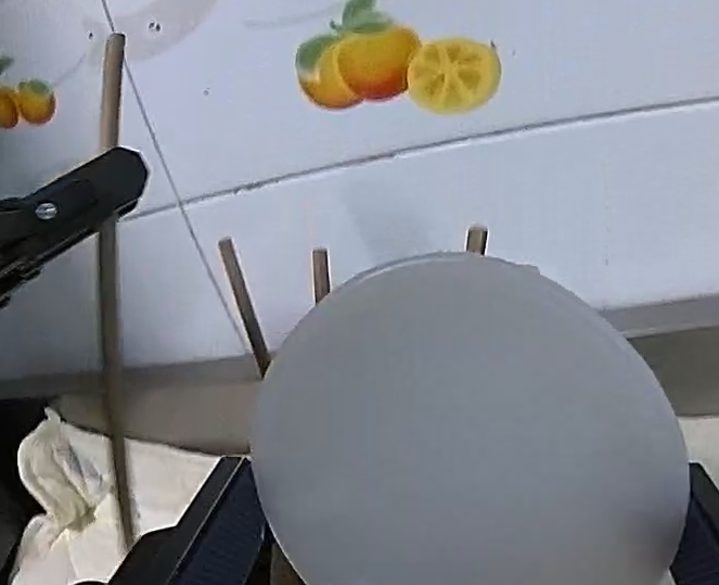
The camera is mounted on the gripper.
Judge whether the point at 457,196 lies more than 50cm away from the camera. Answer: No.
